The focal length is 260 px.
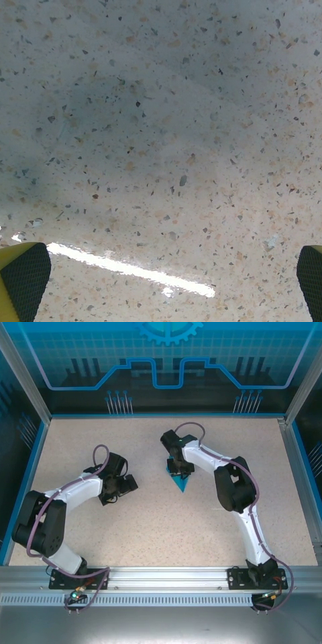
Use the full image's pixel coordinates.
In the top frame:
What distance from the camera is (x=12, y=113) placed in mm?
107

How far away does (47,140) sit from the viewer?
0.365 feet

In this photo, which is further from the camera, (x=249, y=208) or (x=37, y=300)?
(x=249, y=208)

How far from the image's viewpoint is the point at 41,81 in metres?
0.11

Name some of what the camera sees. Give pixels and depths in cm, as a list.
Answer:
- bare bench (169, 101): 11.8 cm

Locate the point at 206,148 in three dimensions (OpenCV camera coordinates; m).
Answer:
(0.022, -0.006, 0.125)

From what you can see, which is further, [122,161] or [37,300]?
[122,161]

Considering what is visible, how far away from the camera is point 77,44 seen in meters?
0.11

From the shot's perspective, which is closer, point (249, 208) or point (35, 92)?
point (35, 92)

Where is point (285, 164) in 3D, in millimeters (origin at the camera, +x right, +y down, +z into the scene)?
(65, 2, 134)

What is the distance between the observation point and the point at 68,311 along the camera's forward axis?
128mm

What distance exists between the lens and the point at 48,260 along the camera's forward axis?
9.6 centimetres

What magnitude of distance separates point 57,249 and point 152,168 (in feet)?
0.19

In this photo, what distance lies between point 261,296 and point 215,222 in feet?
0.19

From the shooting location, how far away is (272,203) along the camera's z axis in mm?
138

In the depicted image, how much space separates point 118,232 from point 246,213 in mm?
66

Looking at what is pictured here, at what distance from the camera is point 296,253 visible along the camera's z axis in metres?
0.15

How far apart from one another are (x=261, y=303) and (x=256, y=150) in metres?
0.09
